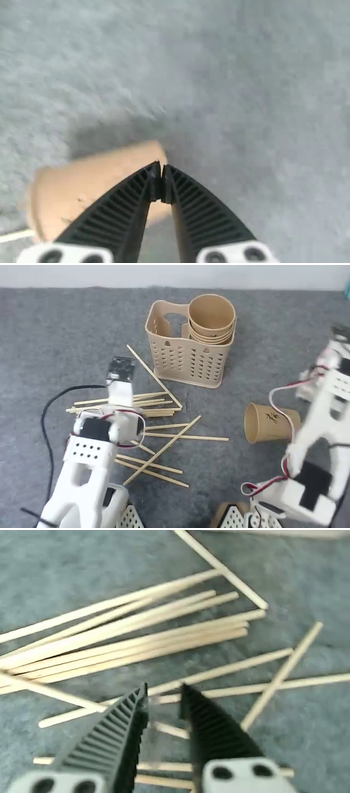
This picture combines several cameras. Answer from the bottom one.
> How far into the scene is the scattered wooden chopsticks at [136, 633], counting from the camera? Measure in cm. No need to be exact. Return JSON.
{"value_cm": 16}
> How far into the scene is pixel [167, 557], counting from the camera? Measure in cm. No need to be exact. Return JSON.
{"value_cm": 16}
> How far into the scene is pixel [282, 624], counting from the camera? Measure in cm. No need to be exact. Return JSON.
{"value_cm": 17}
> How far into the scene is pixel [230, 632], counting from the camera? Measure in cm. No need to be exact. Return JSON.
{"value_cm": 17}
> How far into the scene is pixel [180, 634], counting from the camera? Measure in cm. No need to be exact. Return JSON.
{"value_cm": 16}
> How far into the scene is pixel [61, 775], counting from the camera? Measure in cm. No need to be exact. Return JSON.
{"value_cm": 7}
